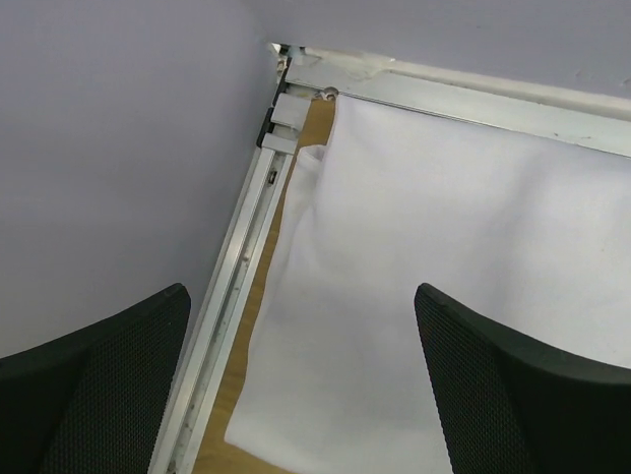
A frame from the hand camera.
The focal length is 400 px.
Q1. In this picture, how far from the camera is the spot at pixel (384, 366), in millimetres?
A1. The spot at pixel (384, 366) sits about 219 mm away.

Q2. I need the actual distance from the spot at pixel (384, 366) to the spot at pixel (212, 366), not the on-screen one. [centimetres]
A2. They're about 10.8 cm apart.

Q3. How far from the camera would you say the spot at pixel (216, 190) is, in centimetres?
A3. Roughly 27.4 cm from the viewpoint.

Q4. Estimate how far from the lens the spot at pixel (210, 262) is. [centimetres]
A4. 27.0 cm, roughly.

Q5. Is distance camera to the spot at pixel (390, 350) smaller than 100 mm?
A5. No.

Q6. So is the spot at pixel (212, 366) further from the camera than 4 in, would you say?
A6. Yes.

